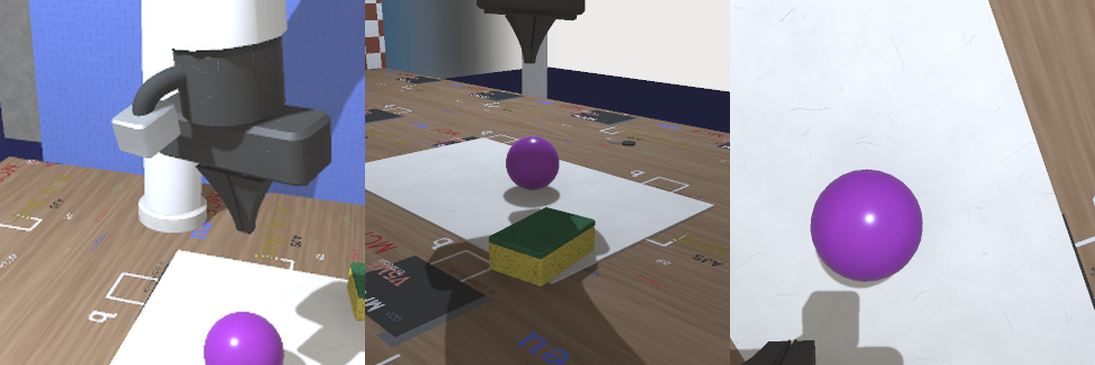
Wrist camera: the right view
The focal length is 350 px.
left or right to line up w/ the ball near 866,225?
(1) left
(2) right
2
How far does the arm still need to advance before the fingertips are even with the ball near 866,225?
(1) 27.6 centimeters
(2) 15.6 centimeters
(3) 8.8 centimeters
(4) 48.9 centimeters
3
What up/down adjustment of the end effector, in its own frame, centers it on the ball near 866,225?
up 1.4 centimeters
